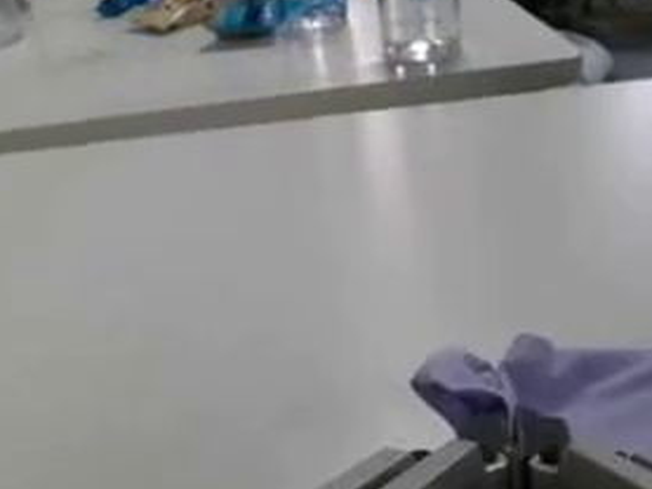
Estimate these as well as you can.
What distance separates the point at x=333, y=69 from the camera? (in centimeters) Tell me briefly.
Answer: 64.9 cm.
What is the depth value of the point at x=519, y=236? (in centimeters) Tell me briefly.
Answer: Estimated at 37.6 cm.
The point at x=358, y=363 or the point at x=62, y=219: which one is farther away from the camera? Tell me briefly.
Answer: The point at x=62, y=219, it's more distant.
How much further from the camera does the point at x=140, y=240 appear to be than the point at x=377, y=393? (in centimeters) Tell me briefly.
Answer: By about 13.1 cm.
